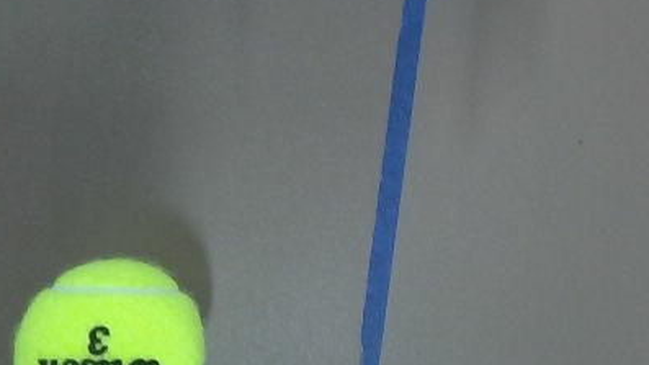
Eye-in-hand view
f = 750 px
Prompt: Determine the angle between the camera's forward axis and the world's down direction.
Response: Around 9°.

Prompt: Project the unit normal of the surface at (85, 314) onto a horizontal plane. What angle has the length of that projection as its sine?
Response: Around 39°.

